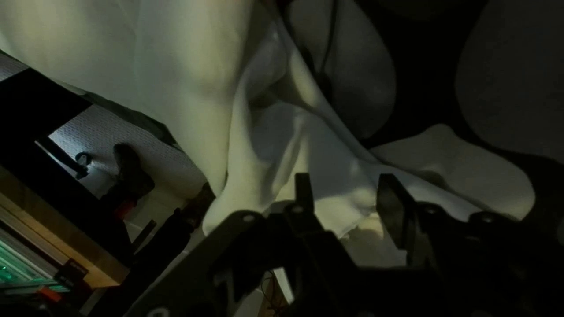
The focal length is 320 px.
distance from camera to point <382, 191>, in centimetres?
16.2 cm.
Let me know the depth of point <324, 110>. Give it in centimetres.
16.9 cm.
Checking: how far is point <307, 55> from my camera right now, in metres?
0.158 m.
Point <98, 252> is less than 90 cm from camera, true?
Yes.
